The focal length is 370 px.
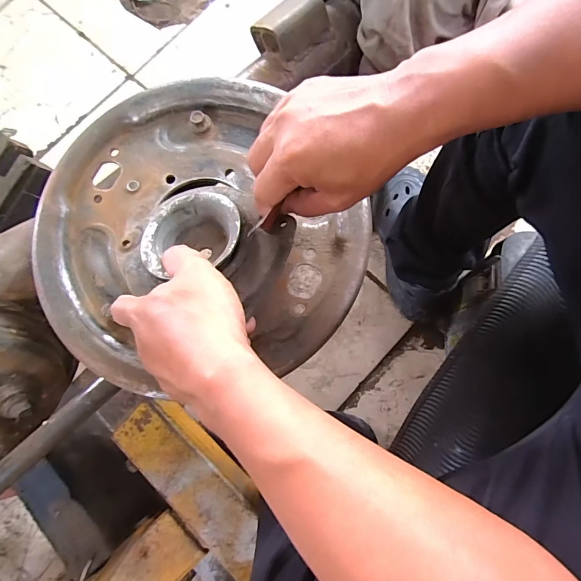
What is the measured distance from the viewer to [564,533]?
214 millimetres

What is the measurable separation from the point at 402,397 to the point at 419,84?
0.527 meters

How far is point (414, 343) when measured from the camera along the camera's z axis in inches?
25.59

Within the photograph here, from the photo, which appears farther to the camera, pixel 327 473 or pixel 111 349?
pixel 111 349

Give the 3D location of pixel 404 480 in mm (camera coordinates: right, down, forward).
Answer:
(51, 85, 169)

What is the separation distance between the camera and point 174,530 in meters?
0.458

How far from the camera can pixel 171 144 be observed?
36.8 centimetres

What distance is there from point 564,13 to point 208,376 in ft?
0.855

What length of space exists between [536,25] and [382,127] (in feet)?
0.289

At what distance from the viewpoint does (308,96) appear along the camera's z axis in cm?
23.7

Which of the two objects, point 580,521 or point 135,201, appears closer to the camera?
point 580,521

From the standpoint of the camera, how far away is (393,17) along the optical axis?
38.2cm

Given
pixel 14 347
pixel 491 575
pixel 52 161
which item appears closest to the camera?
pixel 491 575

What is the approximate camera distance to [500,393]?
0.407m

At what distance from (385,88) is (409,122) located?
0.027 meters

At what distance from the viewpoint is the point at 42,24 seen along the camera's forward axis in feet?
2.697

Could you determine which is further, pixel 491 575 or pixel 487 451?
pixel 487 451

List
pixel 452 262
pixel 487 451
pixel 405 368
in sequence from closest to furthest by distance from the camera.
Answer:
pixel 487 451 < pixel 452 262 < pixel 405 368

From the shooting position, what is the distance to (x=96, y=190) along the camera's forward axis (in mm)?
354

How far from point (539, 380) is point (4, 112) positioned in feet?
3.437

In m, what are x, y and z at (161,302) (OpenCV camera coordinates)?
(-0.081, 0.008, 0.235)

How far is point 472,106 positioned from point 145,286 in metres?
0.251

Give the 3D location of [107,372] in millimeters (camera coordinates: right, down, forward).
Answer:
(-150, 67, 307)
